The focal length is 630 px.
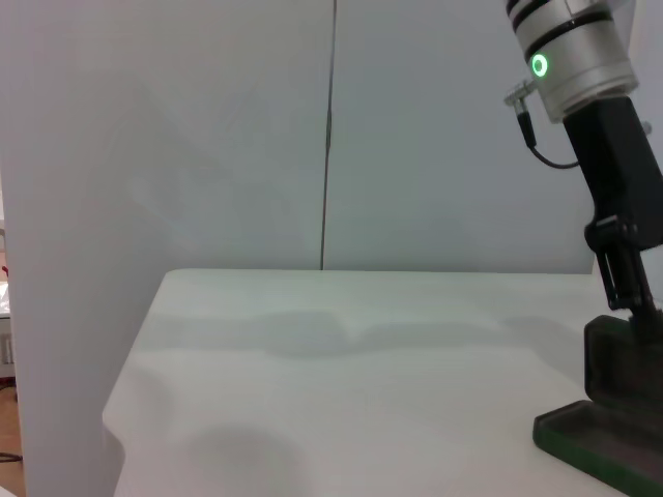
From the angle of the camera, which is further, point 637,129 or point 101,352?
point 101,352

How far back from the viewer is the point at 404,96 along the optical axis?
773mm

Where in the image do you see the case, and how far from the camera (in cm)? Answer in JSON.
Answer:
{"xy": [609, 433], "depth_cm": 42.0}

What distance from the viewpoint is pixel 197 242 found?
78.2 cm

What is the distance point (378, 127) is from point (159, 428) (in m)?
0.485

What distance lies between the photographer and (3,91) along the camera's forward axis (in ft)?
2.283

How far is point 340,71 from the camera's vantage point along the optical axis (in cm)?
75.0

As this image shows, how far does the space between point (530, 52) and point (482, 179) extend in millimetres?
380

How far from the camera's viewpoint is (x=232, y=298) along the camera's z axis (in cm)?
67.2

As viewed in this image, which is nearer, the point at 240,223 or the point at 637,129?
the point at 637,129

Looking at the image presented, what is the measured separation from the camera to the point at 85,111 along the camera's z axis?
2.346ft

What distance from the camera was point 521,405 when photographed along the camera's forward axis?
48.6 centimetres

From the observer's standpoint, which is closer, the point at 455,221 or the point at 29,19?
the point at 29,19

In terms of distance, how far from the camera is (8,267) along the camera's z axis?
76.3 centimetres

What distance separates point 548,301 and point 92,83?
58.3cm

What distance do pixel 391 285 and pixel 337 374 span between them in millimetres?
273

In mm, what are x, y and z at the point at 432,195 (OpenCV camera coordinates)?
(123, -72, 820)

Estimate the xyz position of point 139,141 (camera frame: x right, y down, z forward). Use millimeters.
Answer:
(-232, -127, 735)
